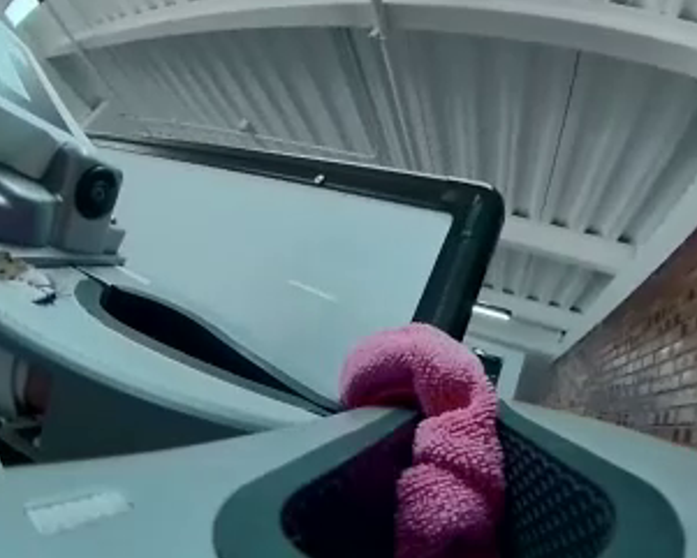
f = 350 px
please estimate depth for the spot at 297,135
249.3 cm.
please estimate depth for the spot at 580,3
74.6 cm.
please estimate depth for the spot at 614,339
151.7 cm.
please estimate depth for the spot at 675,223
100.8 cm.
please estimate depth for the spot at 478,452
8.5 cm.
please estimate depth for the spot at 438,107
158.0 cm.
